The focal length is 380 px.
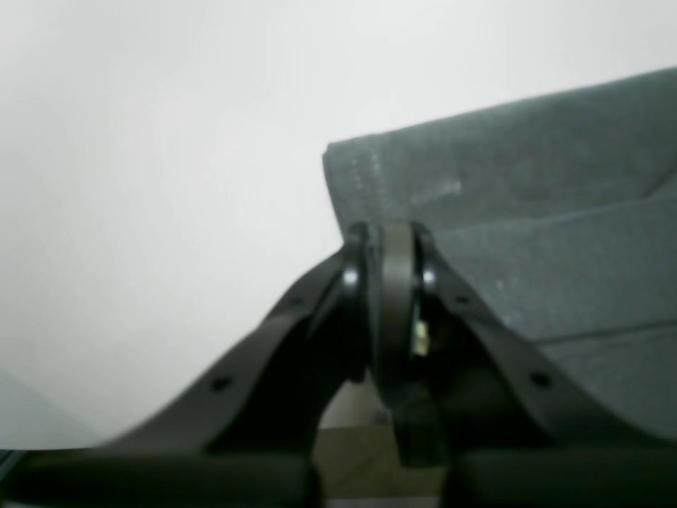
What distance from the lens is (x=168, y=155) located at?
0.156 metres

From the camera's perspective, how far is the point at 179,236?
0.561 ft

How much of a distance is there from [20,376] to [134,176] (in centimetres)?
15.5

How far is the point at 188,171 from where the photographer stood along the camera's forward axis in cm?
15.7

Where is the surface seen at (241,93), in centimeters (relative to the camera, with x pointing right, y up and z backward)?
(-3.3, 5.6, -13.8)

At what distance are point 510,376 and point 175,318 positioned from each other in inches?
6.63

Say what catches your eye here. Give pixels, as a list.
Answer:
- T-shirt (597, 233)

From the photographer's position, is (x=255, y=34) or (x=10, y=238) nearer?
(x=255, y=34)

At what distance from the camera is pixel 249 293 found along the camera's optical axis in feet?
0.578

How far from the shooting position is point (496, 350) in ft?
0.221

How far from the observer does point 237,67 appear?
0.443 ft

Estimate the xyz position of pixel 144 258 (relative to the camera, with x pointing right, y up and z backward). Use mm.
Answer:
(-84, -2, -180)

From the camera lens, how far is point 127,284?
189 mm

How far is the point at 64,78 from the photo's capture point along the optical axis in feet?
0.508

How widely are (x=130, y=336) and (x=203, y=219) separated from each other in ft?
0.273

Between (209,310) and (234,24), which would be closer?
(234,24)

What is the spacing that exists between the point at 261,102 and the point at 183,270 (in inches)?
3.27
